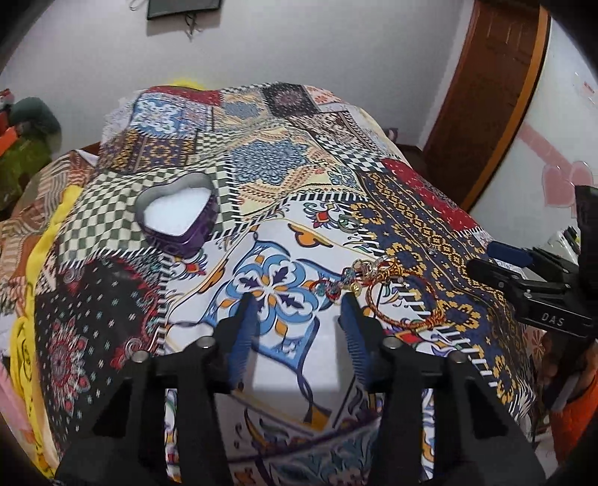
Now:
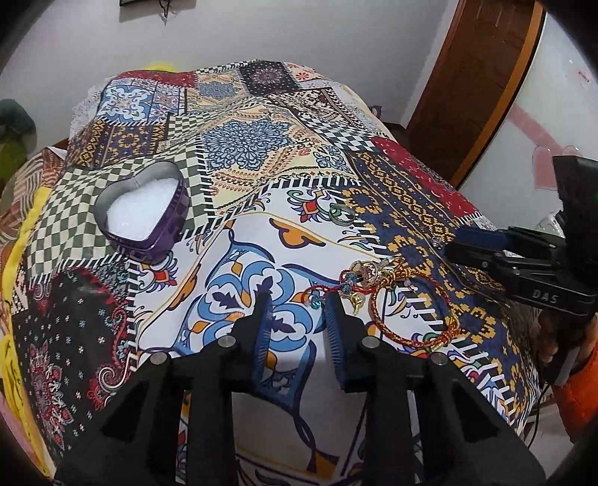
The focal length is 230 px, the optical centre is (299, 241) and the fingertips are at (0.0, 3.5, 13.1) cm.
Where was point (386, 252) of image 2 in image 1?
[384, 255]
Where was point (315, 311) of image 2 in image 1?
[321, 297]
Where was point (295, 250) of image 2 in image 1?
[308, 249]
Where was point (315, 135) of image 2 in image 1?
[330, 156]
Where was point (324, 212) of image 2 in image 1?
[333, 221]
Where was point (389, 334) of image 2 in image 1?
[380, 316]
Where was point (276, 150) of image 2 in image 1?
[295, 168]
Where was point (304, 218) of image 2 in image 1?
[317, 225]
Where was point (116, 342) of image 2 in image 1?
[146, 319]
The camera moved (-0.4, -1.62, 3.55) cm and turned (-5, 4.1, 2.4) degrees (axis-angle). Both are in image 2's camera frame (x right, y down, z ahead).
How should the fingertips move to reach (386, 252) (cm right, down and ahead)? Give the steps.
Match in image 1: (384, 255)
Lens distortion: small
Without the rotation = (384, 255) rotated by (5, -4.1, -2.4) degrees = (366, 232)
Parallax in x = 366 - 386 = -20 px
Pixels from centre = 366 - 299 = 67 px
Depth = (focal length * move right - pixels from centre * move ahead) / parallax = (230 * (-0.4) - 67 * 3.55) / (-20) = (-92 - 237.85) / (-20) = -329.85 / (-20) = 16.5 cm
Right of the camera ≈ 6.5 cm
Down from the camera ≈ 0.9 cm
From the fingertips = (right, down, depth) - fingertips = (6.5, 0.9, 16.5) - (0.0, 3.5, 13.1) = (6.5, -2.6, 3.4) cm
Is that point where the fingertips would close? no
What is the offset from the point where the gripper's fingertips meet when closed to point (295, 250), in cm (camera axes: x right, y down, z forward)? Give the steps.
Match in image 1: (308, 249)
Lens distortion: small
Without the rotation = (308, 249) rotated by (5, -4.1, -2.4) degrees = (291, 229)
Parallax in y = 229 - 250 = -21 px
Pixels from centre = 229 - 241 = -12 px
Depth = (focal length * move down - pixels from centre * move ahead) / parallax = (230 * (-1.62) - (-12) * 3.55) / (-21) = (-372.6 - (-42.6)) / (-21) = -330 / (-21) = 15.7 cm
Right of the camera = (x - centre x) * depth / focal length = (295 - 299) * 15.7 / 230 = -0.3 cm
Down from the camera = (y - centre y) * depth / focal length = (250 - 241) * 15.7 / 230 = 0.6 cm
From the fingertips = (right, down, depth) - fingertips = (-0.3, 0.6, 15.7) - (0.0, 3.5, 13.1) = (-0.3, -2.9, 2.6) cm
Is that point where the fingertips would close? no
